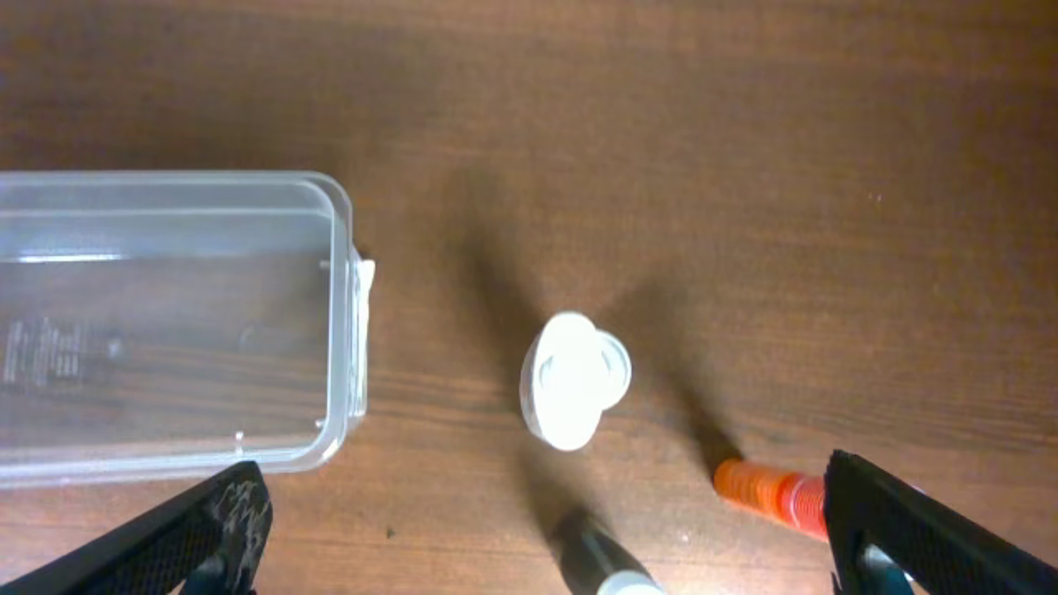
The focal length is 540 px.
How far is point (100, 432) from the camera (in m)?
0.311
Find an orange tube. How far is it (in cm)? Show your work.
Pixel: (784, 495)
Edge pixels: (767, 516), (783, 470)
Span in pixels = √((783 − 767)² + (516 − 470)²) = 49 px
Actual span ≈ 2.5 cm
Distance from the camera = focal length × actual span / span in pixels = 540 × 2.5 / 49 = 27.6 cm
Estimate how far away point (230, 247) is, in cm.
33.1
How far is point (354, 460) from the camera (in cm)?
31.8
